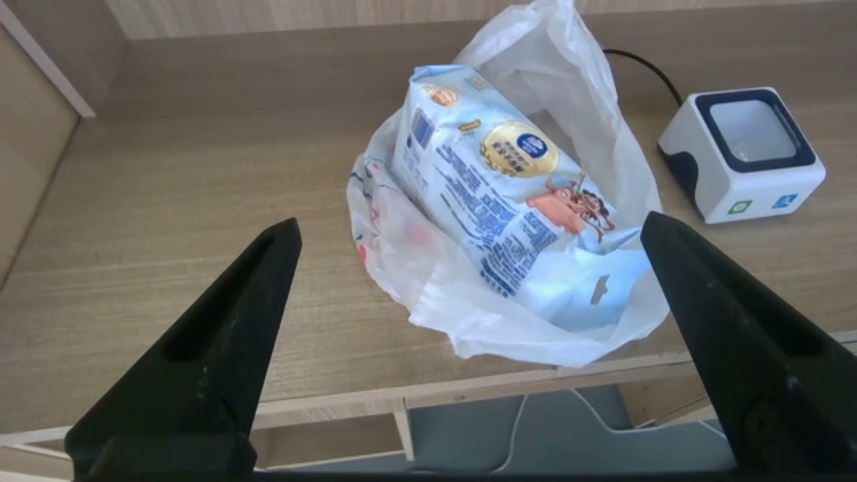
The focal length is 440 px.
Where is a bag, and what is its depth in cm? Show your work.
Pixel: (498, 272)
Edge pixels: (447, 67), (567, 365)
Apparent size = sqrt((567 - 447)^2 + (365 - 67)^2) = 321 px
True size: about 25.0 cm
Depth = focal length * true size / apparent size = 440 * 25.0 / 321 = 34.3 cm
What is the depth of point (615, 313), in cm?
32.5
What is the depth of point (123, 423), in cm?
6.9
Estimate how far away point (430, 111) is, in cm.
33.1
